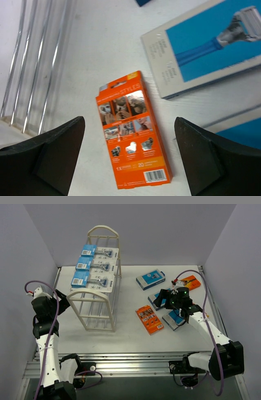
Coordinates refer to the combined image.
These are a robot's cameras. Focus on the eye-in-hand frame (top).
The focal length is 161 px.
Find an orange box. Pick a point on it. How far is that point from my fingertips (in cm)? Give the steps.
Where the fingertips would meet: at (126, 117), depth ≈ 14.9 cm
Orange box: at (132, 141), depth ≈ 27.2 cm
Forward = object depth - fingertip depth = 27.2 - 14.9 = 12.3 cm
Right of the fingertips ≈ 0.8 cm
Down from the fingertips ≈ 5.5 cm
Distance = sqrt(forward^2 + right^2 + down^2) = sqrt(12.3^2 + 0.8^2 + 5.5^2) = 13.5 cm
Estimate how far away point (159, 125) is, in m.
0.282
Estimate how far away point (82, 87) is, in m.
0.362
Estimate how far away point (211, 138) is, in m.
0.088
